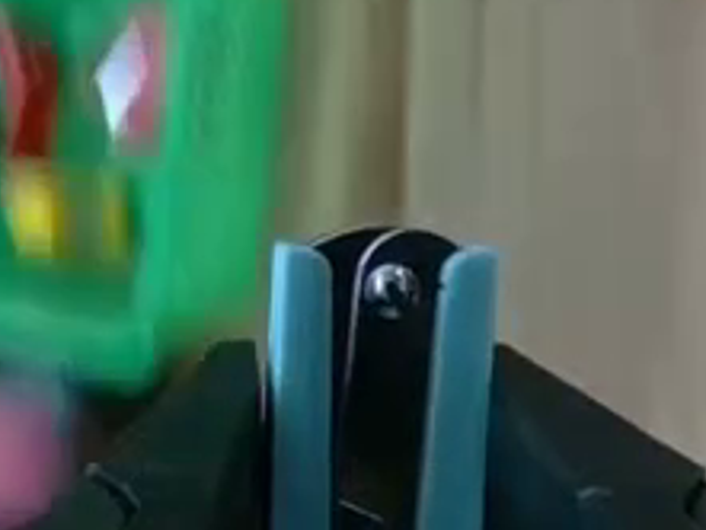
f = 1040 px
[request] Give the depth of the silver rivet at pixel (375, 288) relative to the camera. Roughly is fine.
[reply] About 4in.
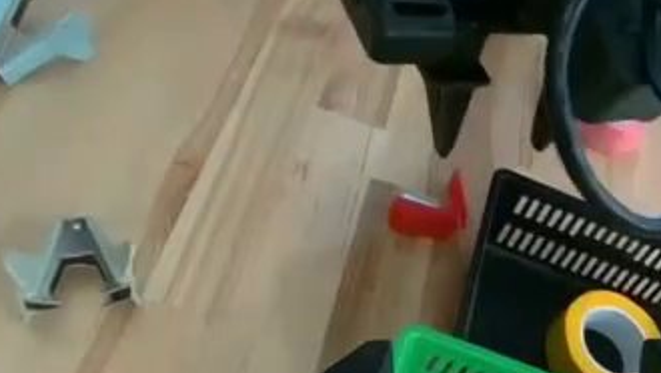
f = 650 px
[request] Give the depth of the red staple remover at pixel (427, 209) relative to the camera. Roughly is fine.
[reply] About 14in.
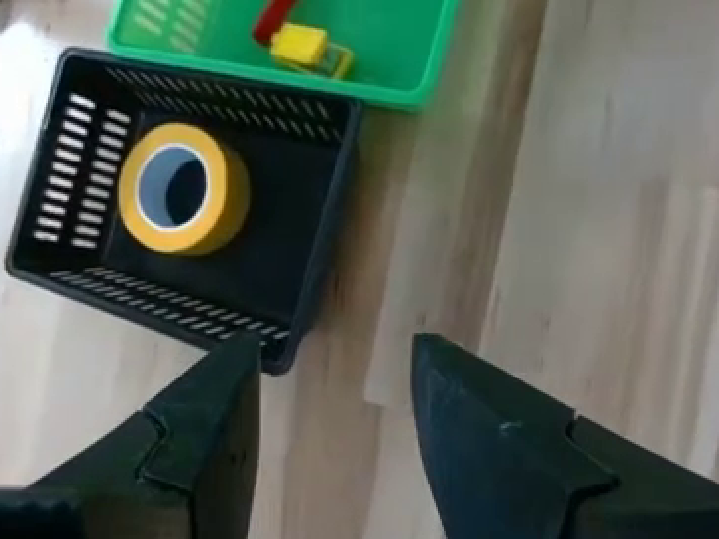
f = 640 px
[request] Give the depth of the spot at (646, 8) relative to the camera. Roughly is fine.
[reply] About 11in.
